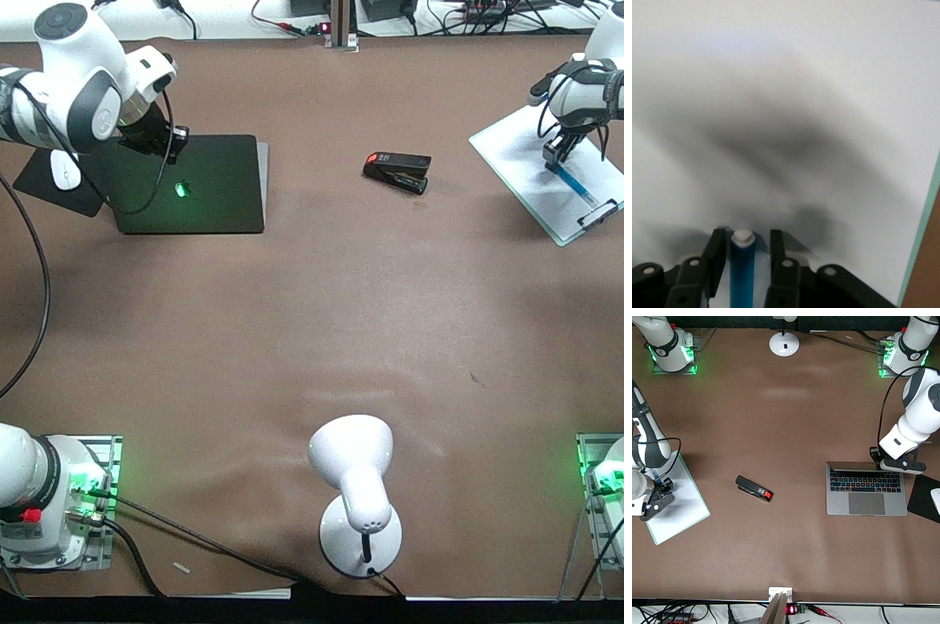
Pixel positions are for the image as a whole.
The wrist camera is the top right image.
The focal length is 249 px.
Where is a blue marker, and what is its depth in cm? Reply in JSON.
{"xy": [742, 269], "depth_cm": 15.5}
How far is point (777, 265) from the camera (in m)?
0.116
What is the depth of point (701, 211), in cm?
16.2
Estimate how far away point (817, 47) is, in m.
0.137
